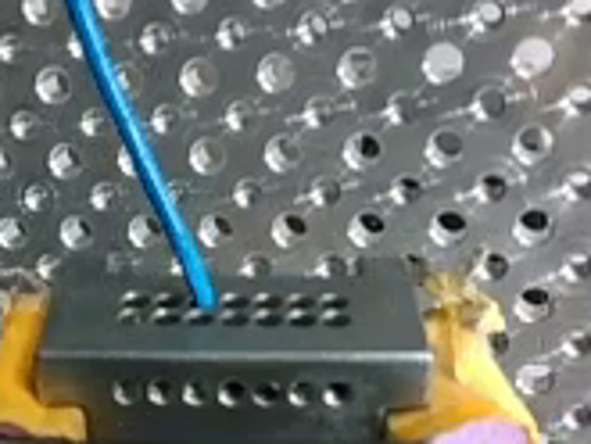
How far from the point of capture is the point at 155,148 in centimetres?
27.7

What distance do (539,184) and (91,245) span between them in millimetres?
119

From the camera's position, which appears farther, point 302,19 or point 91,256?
point 91,256

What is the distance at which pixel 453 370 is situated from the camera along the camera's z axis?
12.2 centimetres

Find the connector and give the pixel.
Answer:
[227,341]

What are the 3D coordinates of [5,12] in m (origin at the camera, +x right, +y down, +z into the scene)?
(-0.075, -0.054, 0.274)

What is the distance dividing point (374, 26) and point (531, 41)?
1.41 inches

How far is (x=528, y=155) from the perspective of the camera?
257 mm

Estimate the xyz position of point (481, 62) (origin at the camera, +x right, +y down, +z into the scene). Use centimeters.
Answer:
(4.3, -3.7, 25.3)

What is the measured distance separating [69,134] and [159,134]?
0.083ft

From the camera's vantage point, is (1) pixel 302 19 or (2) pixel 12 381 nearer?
(2) pixel 12 381

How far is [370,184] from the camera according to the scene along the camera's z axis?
0.267 m

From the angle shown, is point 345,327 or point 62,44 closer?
point 345,327

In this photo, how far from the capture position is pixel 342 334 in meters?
0.118

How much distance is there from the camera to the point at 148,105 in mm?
273

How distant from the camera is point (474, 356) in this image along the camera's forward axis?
0.125 m

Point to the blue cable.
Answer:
(109, 80)

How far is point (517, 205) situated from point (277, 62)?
6.7cm

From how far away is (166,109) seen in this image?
27.5 centimetres
